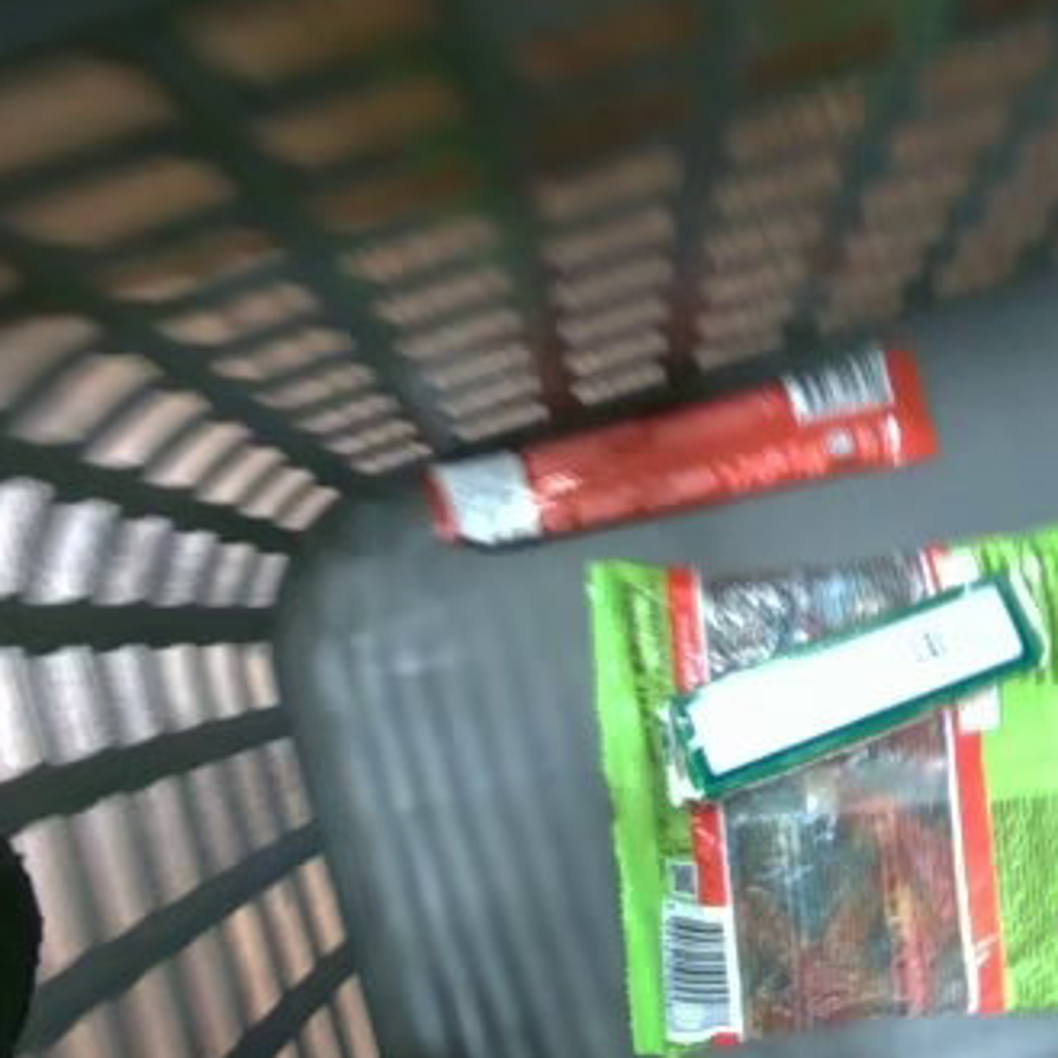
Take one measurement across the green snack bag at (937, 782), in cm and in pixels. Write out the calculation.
True size ~ 13.0 cm
Edge pixels: (913, 556), (962, 1010)
Size in the image = sqrt((962 - 913)**2 + (1010 - 556)**2) = 457 px
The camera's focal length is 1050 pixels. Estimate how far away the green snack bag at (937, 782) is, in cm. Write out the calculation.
Distance = focal length * true size / size in the image = 1050 * 13.0 / 457 = 29.9 cm
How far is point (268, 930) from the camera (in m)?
0.258
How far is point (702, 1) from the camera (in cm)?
14.7
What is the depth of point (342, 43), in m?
0.135
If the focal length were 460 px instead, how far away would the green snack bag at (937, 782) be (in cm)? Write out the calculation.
Distance = focal length * true size / size in the image = 460 * 13.0 / 457 = 13.1 cm
